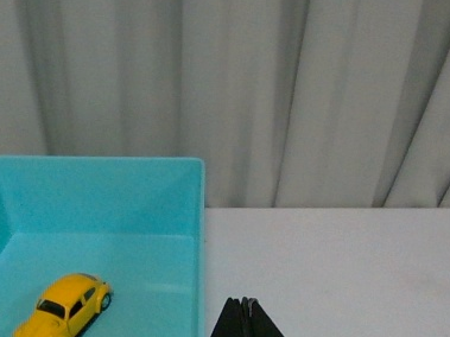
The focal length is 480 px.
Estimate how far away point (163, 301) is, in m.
0.473
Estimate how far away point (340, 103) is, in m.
0.538
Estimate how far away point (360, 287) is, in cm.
50.3
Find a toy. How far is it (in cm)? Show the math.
Position in the image: (69, 304)
Edge pixels: (39, 299), (79, 334)
Apparent span = √((79 - 39)² + (334 - 299)²) = 53 px
Actual span ≈ 4.7 cm
Distance = focal length · actual span / apparent span = 480 · 4.7 / 53 = 42.6 cm
